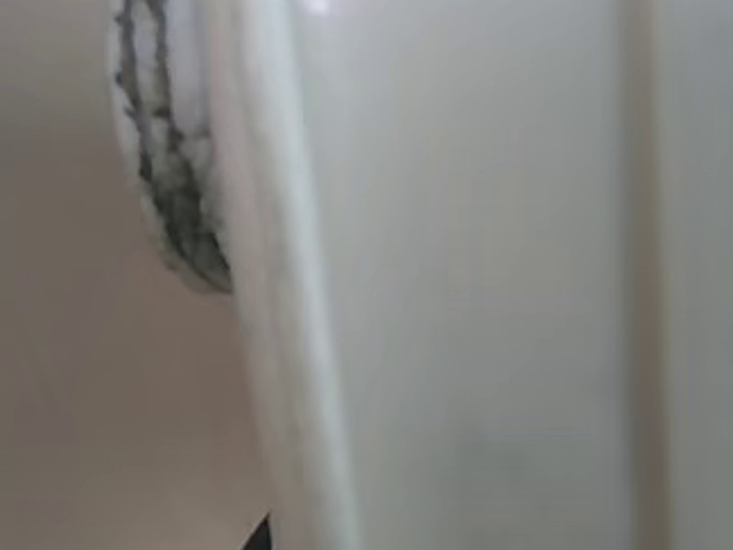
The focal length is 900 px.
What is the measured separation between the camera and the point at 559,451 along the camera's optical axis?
0.054 m

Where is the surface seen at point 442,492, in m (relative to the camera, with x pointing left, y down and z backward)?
(-0.005, 0.014, -0.055)

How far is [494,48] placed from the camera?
0.057 m

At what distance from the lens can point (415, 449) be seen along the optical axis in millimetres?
55

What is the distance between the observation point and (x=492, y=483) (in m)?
0.055

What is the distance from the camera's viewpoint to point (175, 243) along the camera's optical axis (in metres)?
0.069

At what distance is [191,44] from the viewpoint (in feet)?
0.213

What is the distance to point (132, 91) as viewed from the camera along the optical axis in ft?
0.219

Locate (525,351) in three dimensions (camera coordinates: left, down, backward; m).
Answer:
(-0.010, 0.005, -0.055)

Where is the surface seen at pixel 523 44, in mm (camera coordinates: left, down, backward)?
(-10, -14, -56)

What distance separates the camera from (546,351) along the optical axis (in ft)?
0.180

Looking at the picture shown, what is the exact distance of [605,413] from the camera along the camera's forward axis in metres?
0.054
